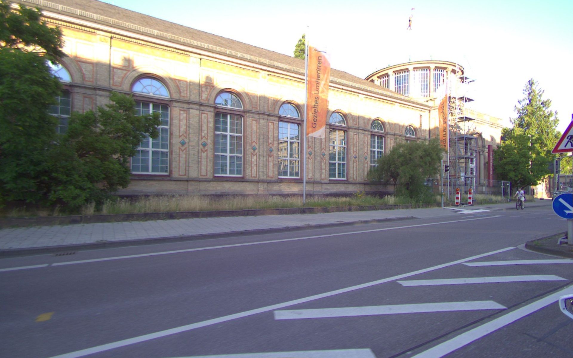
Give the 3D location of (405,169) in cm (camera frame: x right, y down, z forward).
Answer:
(881, -88, 2221)

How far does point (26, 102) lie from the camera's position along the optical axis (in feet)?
31.9

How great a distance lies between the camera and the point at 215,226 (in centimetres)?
1040

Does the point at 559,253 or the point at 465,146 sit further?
the point at 465,146

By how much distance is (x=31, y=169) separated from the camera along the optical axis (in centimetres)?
995

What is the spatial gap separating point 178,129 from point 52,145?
775 cm

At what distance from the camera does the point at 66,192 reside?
10.5 metres

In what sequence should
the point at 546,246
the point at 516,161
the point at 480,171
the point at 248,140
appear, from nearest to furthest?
the point at 546,246
the point at 248,140
the point at 516,161
the point at 480,171

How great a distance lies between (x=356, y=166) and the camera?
26356mm

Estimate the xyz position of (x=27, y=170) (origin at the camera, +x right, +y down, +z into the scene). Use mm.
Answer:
(-8957, -356, 10086)

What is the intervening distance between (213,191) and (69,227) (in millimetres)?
9928

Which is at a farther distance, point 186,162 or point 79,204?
point 186,162

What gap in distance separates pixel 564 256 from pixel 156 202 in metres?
13.3

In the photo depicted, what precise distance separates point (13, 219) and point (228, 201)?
304 inches

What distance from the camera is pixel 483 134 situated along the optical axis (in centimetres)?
3807

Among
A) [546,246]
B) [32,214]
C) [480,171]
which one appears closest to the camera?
[546,246]

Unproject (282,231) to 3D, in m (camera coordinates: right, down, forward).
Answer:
(-0.23, 1.75, 10.54)

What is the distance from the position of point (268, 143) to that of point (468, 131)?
87.0 feet

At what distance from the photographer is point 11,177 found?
9847 millimetres

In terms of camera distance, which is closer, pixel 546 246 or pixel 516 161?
pixel 546 246

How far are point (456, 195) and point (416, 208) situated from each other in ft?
22.8

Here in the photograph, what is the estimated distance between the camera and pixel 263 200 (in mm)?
15422

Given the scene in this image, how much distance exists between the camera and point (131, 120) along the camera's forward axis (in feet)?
43.5
